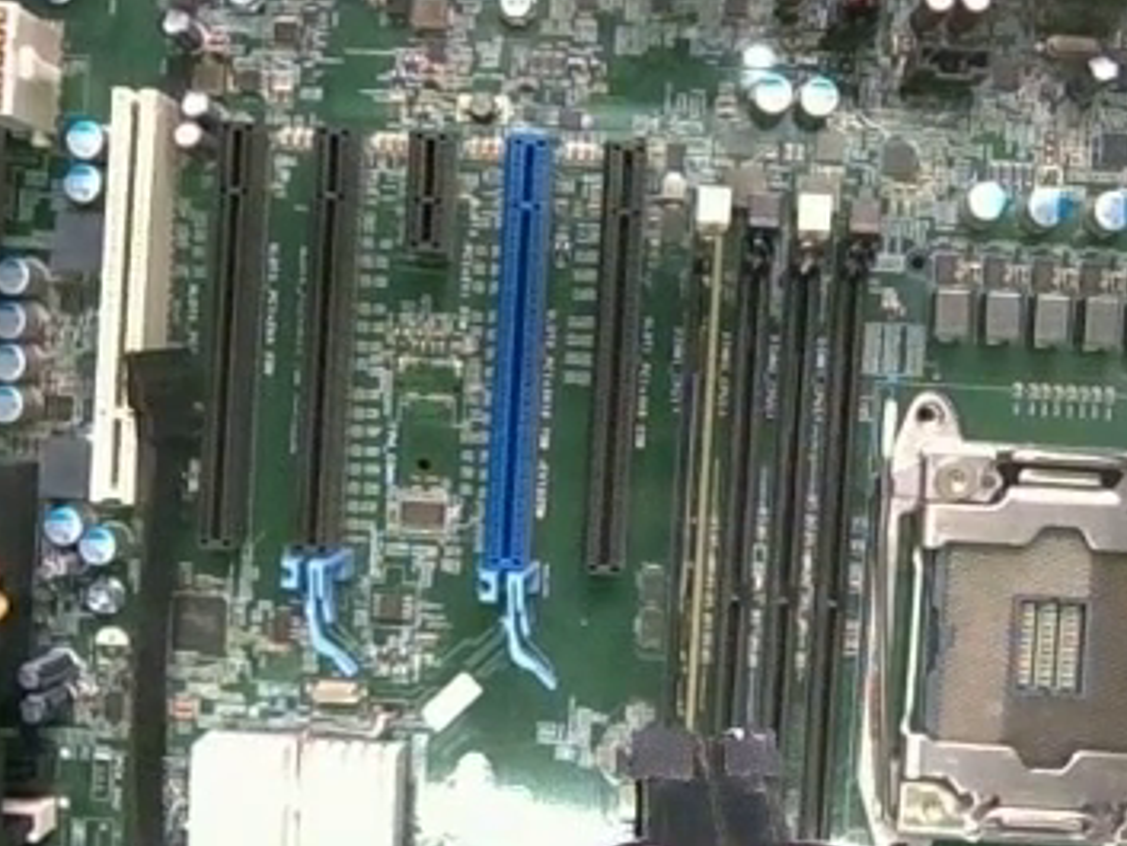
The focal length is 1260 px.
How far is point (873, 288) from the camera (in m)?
0.27
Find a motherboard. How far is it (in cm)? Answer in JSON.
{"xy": [707, 339], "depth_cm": 26.8}
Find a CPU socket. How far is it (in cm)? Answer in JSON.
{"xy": [1048, 585], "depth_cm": 26.7}
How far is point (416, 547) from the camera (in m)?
0.27
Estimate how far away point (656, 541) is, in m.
0.27
